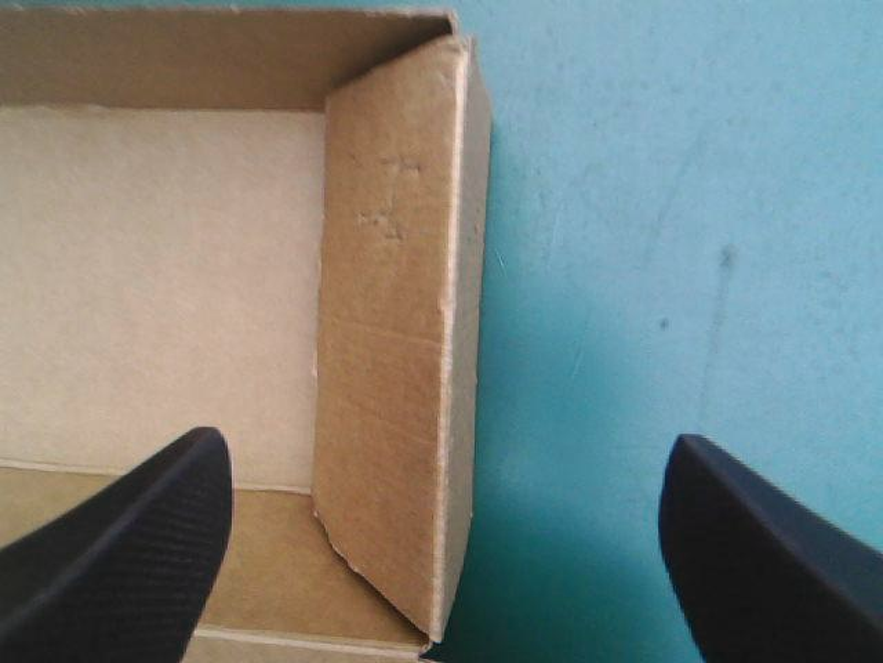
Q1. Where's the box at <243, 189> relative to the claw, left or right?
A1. left

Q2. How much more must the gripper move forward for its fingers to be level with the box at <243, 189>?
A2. ~8.3 in

